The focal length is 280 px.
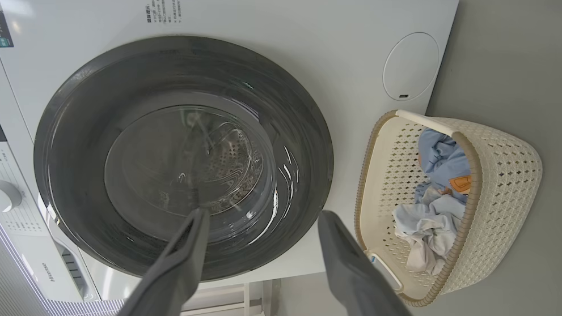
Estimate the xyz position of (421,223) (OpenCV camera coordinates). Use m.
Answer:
(0.225, 0.107, 0.468)

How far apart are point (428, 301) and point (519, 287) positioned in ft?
0.444

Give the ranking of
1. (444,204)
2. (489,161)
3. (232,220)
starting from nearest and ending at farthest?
(489,161) → (444,204) → (232,220)

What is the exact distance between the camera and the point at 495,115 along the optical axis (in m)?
0.441

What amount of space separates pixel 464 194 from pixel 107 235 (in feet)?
1.892

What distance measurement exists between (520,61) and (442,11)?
133mm

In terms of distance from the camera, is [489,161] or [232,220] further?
[232,220]

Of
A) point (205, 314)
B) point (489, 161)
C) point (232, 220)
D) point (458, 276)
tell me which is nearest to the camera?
point (489, 161)

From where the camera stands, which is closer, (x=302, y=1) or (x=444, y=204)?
(x=302, y=1)

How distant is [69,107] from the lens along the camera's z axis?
0.336 m

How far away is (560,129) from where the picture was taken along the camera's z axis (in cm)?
36.0

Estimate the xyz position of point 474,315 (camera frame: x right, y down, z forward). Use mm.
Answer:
(329, 267, 482)

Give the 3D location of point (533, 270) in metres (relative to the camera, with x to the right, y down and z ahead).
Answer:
(0.345, 0.155, 0.394)

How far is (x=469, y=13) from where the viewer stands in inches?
18.60

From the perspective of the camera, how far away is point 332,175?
49.8 centimetres

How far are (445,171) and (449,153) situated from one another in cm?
3.8

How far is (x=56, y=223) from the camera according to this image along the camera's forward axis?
42.6 centimetres

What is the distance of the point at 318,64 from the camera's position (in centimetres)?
44.4

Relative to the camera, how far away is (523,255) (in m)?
0.406

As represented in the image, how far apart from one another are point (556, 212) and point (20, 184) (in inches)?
30.52

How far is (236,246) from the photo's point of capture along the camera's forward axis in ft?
1.826

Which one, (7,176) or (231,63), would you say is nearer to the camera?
(231,63)

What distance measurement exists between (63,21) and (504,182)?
1.875 ft
